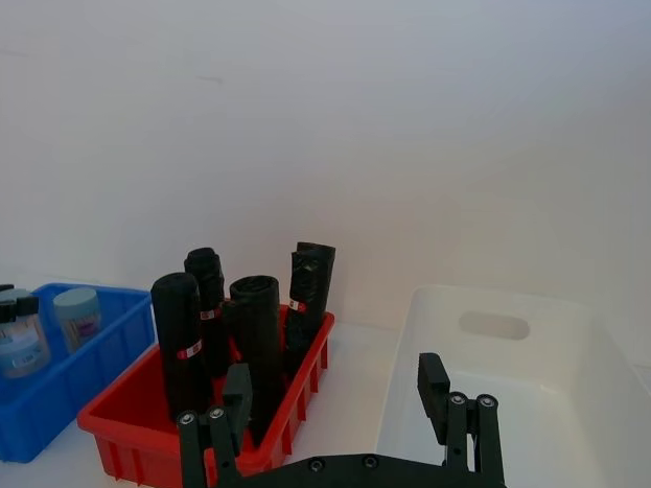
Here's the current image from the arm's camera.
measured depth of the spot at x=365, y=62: 19.3 inches
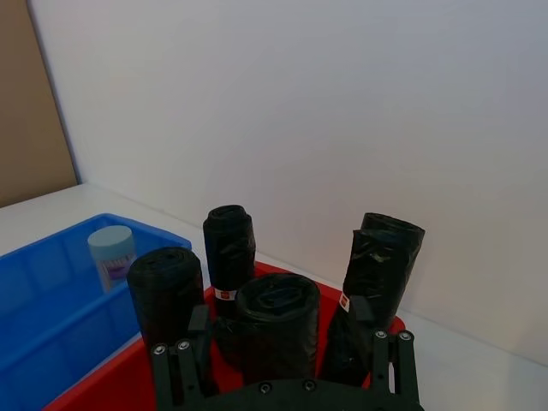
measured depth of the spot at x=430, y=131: 12.2 inches
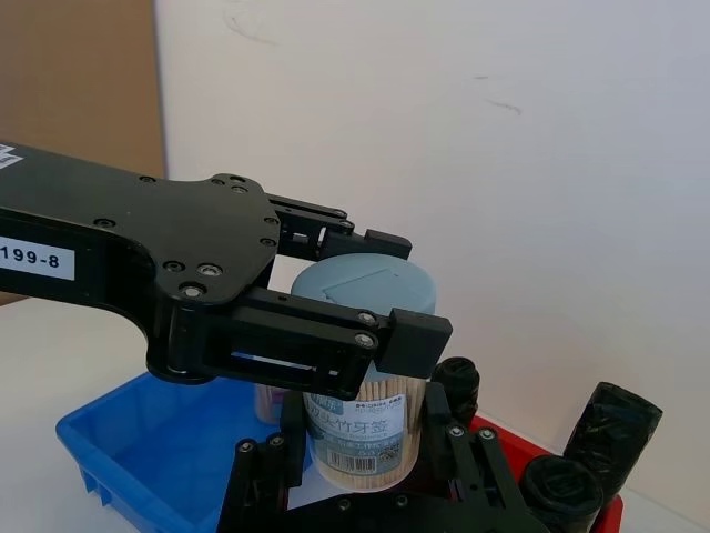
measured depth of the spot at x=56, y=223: 4.0 inches
